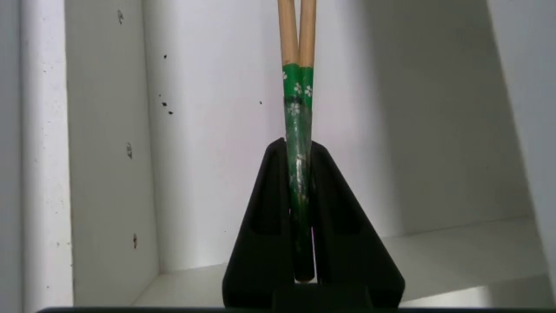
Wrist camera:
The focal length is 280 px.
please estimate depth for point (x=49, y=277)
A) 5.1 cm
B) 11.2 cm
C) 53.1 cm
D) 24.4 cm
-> B)
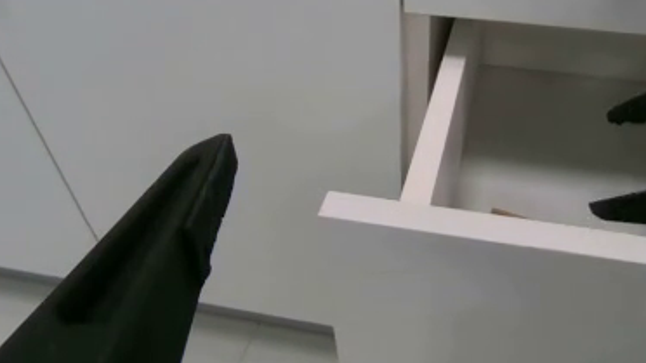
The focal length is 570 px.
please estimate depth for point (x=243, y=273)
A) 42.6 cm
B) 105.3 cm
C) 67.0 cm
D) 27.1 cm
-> C)
